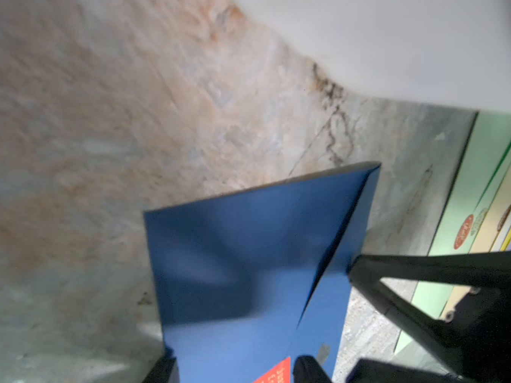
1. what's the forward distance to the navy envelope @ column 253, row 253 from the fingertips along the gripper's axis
approximately 2.0 centimeters
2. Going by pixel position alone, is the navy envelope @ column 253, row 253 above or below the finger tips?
above
